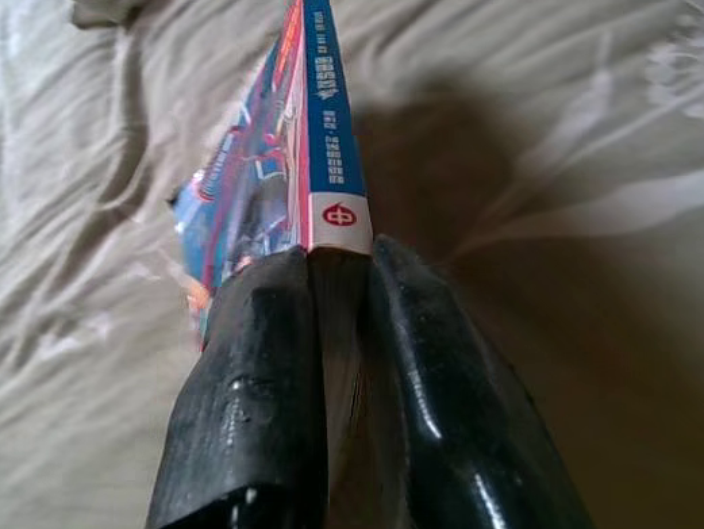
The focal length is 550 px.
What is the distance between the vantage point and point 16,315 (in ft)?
1.156

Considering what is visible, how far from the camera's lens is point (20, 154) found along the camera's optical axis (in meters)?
0.434

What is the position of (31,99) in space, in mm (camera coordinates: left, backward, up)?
(285, -459, 146)

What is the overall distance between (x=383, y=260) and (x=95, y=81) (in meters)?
0.423

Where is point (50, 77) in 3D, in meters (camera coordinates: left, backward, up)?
(0.267, -0.457, 0.165)

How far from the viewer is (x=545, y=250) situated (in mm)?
193

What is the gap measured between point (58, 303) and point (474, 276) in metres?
0.266

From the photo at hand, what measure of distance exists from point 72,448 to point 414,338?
0.278m

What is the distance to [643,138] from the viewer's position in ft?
0.620

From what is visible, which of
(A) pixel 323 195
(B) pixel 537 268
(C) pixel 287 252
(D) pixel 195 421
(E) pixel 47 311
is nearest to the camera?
(D) pixel 195 421

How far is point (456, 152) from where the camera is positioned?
0.226m

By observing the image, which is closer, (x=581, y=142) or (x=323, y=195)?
(x=323, y=195)

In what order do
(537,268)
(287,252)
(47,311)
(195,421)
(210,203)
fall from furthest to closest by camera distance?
(47,311) → (210,203) → (537,268) → (287,252) → (195,421)

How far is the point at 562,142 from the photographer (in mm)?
204

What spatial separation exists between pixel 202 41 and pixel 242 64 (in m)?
0.057

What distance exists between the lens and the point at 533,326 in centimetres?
18.5

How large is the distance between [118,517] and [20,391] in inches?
4.89

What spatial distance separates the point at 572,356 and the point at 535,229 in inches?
1.85

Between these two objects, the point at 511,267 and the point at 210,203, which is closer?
the point at 511,267

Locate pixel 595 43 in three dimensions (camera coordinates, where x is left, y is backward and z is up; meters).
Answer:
(-0.094, -0.208, 0.085)

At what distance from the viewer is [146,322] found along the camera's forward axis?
0.943 feet

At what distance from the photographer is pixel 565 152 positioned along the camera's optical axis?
0.202m

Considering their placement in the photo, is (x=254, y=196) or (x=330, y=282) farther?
(x=254, y=196)
